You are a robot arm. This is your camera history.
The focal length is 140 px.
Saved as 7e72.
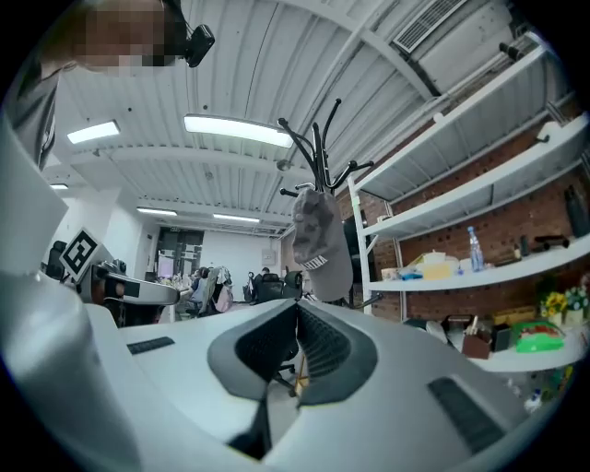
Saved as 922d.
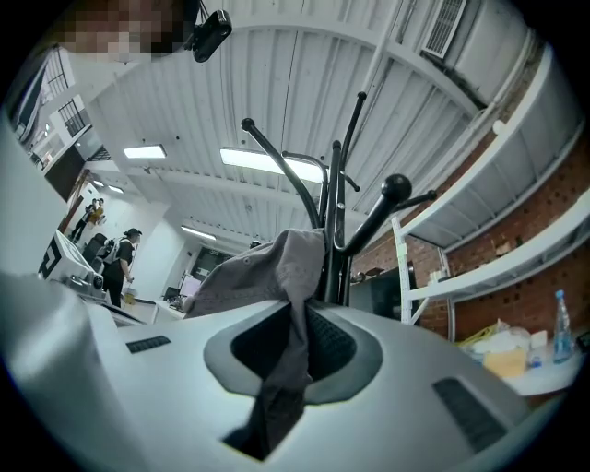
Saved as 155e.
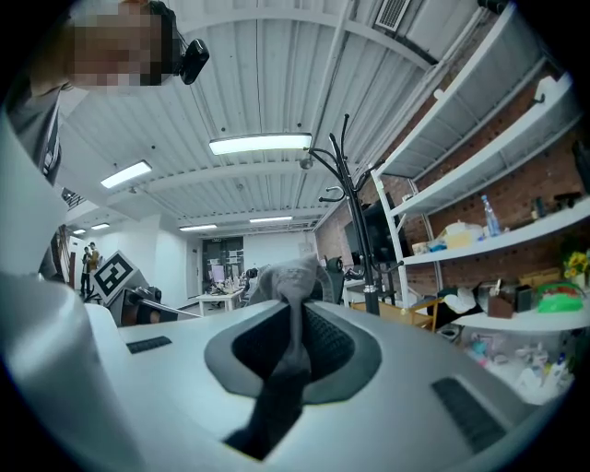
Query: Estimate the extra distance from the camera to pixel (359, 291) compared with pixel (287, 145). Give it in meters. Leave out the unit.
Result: 1.18
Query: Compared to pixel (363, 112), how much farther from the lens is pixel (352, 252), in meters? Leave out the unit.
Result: 0.80
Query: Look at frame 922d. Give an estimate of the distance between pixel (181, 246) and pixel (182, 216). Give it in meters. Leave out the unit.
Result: 1.06
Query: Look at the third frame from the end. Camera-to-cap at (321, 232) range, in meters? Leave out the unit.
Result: 0.30
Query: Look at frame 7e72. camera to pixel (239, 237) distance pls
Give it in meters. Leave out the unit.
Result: 4.63
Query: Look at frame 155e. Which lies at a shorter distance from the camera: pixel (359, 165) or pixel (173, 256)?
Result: pixel (359, 165)
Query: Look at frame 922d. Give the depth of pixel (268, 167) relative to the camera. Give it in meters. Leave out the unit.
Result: 1.37
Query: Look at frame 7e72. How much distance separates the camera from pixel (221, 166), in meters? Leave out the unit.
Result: 2.17
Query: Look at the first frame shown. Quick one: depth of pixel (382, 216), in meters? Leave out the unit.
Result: 1.06
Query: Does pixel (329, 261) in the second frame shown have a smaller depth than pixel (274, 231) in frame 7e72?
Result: Yes
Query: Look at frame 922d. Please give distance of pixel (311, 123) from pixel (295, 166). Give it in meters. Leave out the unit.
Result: 0.52
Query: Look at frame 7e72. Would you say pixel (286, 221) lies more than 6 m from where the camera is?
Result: No
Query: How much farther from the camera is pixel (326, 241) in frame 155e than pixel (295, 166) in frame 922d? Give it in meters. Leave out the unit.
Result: 3.18
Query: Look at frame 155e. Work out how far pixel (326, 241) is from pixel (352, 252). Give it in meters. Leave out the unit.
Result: 2.27
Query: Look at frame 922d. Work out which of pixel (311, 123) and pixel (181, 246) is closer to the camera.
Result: pixel (311, 123)
